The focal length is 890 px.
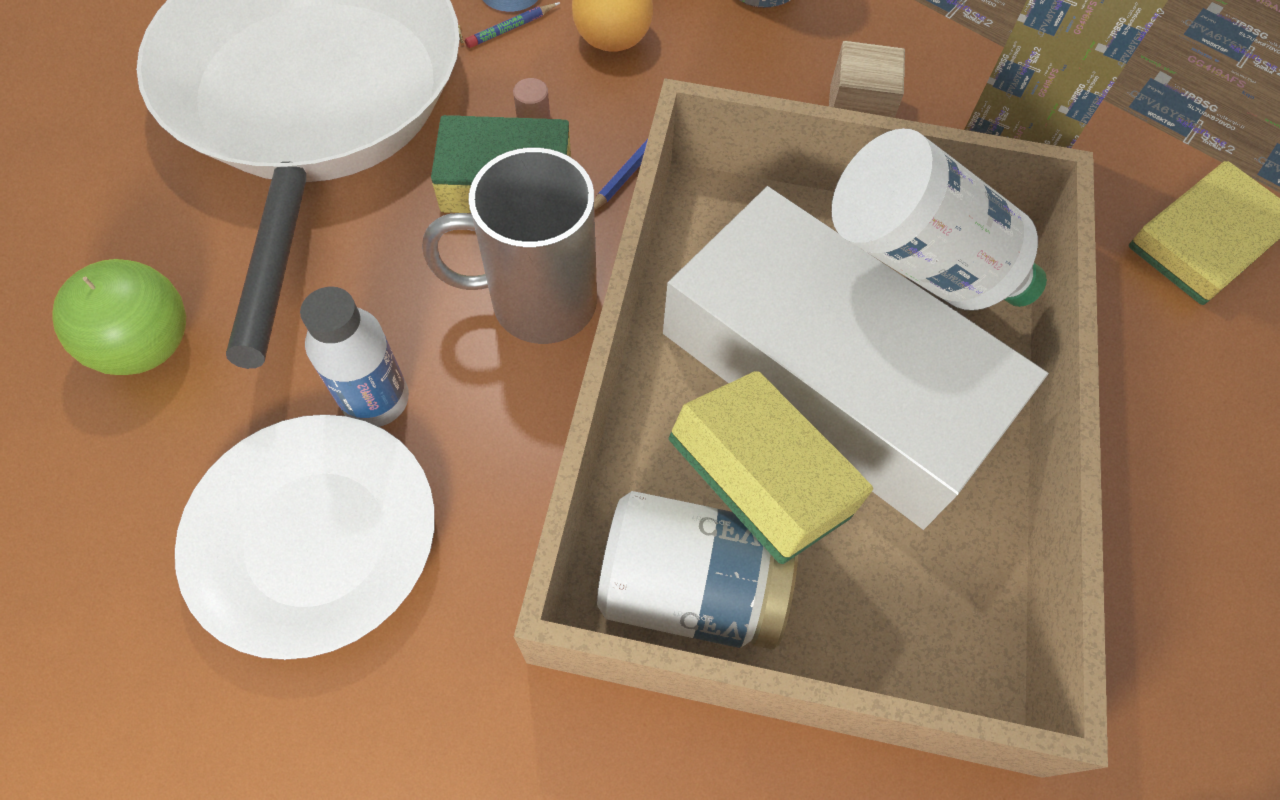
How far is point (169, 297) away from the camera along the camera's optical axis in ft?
1.891

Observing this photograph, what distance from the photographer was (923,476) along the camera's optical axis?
0.519 m

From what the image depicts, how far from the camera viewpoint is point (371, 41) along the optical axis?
29.21 inches

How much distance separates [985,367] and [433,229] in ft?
1.142

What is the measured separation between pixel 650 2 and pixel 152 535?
534 millimetres

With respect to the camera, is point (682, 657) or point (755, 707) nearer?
point (682, 657)

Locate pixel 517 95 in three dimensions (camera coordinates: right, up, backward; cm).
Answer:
(-9.4, 23.4, -68.8)

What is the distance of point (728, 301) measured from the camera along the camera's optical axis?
0.561 metres

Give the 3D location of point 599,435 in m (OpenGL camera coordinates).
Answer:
(-0.026, -0.023, -0.570)

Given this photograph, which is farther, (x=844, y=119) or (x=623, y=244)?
(x=844, y=119)

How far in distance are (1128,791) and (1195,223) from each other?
40.1cm

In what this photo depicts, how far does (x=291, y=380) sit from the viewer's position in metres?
0.605

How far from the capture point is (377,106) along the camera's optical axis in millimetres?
710

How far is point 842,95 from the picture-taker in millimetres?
682

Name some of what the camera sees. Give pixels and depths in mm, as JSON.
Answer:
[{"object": "bottle", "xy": [353, 357], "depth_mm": 518}, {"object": "sponge", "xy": [769, 465], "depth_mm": 480}]

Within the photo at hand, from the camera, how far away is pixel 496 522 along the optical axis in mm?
564

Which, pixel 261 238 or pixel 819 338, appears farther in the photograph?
pixel 261 238

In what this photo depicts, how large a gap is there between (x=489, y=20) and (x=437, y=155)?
18.8 cm
